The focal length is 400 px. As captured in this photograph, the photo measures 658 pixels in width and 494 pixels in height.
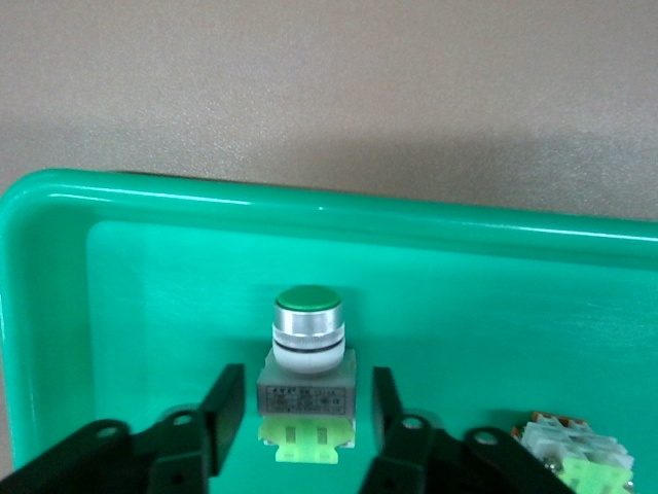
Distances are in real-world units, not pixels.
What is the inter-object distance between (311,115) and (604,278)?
133mm

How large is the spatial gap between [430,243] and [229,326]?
90 millimetres

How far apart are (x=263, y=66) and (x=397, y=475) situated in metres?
0.140

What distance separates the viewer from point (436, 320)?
0.166 metres

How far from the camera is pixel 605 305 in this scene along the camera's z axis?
0.161m

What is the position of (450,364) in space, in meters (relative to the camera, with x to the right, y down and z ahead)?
(0.051, 0.048, 0.170)

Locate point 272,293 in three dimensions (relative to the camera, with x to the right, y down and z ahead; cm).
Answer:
(-2.5, 1.8, 16.6)

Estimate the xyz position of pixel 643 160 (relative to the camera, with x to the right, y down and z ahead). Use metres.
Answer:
(0.118, -0.035, 0.150)

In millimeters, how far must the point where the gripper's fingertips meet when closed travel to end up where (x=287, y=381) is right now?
27

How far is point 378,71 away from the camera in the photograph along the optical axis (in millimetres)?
148

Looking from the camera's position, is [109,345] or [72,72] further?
[109,345]

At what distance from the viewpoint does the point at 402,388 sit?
6.83 inches

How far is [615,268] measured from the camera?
15.7 centimetres

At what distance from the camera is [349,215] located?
0.132 m

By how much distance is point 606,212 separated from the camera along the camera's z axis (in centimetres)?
15.5

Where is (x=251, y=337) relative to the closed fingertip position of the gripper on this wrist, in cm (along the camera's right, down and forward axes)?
(-2.4, -2.6, 0.7)

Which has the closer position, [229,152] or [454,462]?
[454,462]

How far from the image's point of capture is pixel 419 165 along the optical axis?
0.507ft

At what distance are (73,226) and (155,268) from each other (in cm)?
3.4

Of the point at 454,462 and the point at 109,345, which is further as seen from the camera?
the point at 109,345

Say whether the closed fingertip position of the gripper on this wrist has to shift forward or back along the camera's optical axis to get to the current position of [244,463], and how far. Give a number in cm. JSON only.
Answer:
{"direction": "forward", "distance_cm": 2.1}

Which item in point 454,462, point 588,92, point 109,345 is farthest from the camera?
point 109,345

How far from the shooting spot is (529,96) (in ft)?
0.484

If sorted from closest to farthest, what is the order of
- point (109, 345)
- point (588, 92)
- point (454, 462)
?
point (454, 462), point (588, 92), point (109, 345)

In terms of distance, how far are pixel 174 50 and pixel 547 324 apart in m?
0.183

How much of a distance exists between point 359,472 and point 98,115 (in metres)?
0.190

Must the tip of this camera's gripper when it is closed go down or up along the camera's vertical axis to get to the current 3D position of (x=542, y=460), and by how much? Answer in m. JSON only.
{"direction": "down", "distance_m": 0.019}
